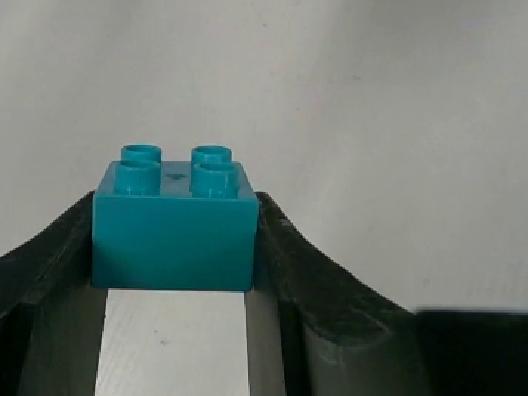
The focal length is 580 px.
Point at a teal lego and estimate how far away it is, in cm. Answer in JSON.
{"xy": [173, 220], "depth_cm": 10.8}
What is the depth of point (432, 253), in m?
0.32
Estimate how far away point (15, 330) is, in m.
0.07
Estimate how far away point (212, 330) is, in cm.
31.0
